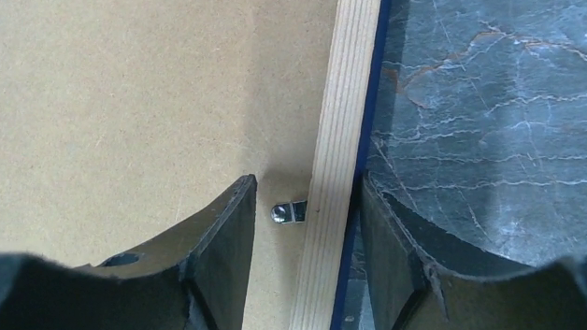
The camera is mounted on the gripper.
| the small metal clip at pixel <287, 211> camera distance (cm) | 16 |
